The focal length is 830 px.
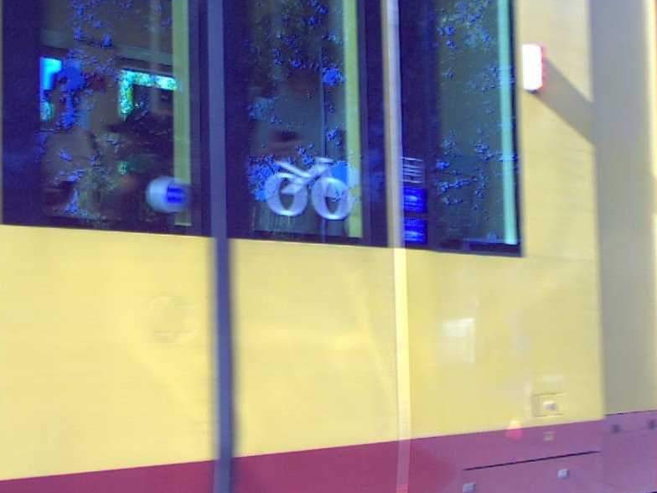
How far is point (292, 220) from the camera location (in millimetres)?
3195

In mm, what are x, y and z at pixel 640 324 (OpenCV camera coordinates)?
(1405, 358, 4216)

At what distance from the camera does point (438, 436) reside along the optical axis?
124 inches

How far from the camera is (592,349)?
3.97m

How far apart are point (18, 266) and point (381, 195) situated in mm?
1385

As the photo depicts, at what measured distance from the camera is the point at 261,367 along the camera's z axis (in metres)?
2.66

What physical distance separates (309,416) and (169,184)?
2.88 feet

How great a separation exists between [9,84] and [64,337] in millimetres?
677

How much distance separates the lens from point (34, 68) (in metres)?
2.12

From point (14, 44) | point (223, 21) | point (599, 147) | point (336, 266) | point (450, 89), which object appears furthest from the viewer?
point (599, 147)

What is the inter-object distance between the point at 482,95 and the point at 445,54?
1.06ft

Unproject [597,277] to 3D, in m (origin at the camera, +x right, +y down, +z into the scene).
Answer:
(1.16, 0.14, 4.03)

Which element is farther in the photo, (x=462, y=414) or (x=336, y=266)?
(x=462, y=414)

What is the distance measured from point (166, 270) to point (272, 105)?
1052mm

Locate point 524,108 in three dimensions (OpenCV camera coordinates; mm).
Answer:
(769, -532, 3655)

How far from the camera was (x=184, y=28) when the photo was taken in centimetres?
257

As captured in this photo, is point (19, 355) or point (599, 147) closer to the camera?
point (19, 355)

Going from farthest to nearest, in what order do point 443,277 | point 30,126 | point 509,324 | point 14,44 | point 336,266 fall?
point 509,324 > point 443,277 > point 336,266 > point 30,126 > point 14,44

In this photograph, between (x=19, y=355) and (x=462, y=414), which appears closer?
(x=19, y=355)

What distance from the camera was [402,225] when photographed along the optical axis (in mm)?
3103

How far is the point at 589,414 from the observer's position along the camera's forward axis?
151 inches

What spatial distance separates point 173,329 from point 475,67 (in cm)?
193

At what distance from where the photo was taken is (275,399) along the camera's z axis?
8.73ft
